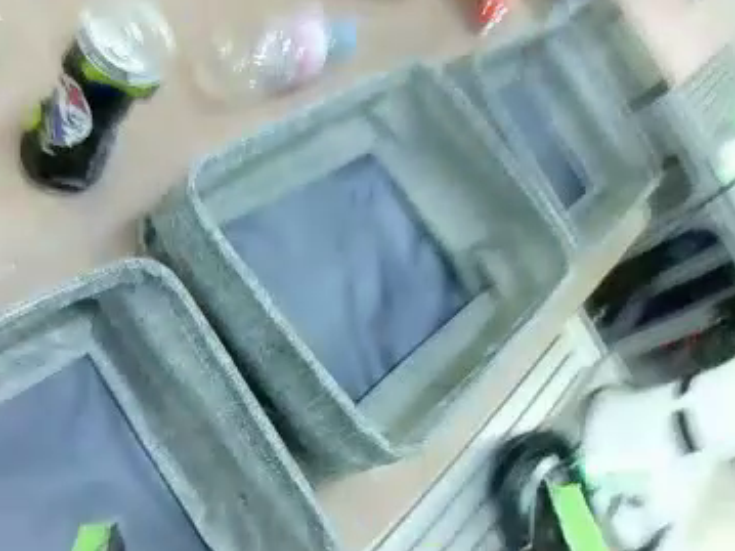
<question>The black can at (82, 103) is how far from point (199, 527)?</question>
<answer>10.4 inches</answer>
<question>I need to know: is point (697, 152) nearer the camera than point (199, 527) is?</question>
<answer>nope</answer>
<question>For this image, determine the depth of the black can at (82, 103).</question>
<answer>15.6 inches</answer>
